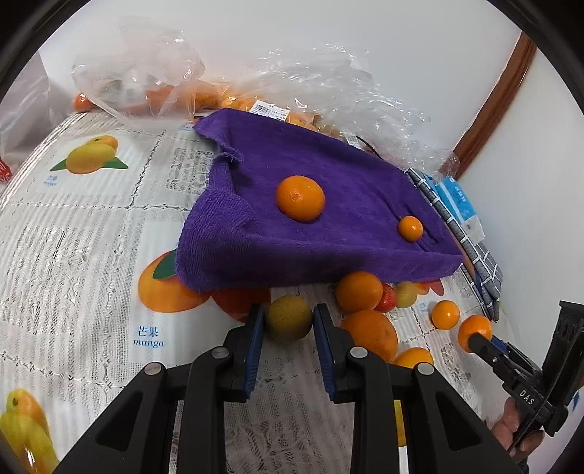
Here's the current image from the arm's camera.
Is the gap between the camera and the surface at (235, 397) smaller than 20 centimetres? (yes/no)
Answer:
Yes
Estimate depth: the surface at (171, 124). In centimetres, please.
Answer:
Around 21.6 centimetres.
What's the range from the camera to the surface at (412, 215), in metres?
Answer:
0.321 metres from the camera.
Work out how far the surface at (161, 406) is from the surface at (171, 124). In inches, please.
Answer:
They're about 11.3 inches apart.
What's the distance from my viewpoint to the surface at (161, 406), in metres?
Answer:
Approximately 0.051 metres.
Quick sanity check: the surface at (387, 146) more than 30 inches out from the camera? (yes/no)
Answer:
No
